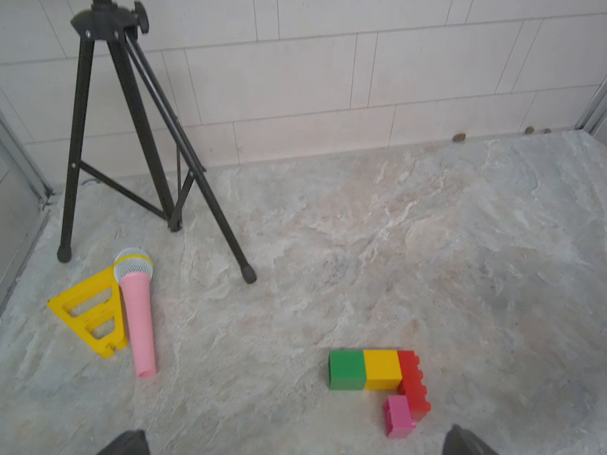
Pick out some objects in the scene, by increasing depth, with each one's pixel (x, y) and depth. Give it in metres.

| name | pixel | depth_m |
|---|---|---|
| pink block | [399, 422] | 0.310 |
| red block | [412, 386] | 0.331 |
| yellow block | [384, 371] | 0.341 |
| yellow plastic triangle | [83, 325] | 0.406 |
| pink microphone | [133, 269] | 0.428 |

